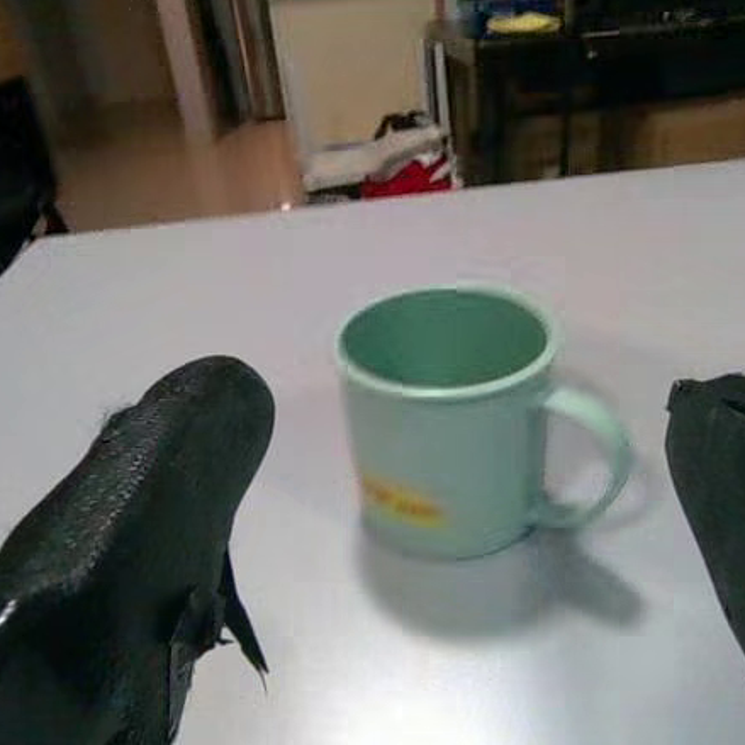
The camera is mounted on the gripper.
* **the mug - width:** 3 inches
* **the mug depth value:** 9 inches
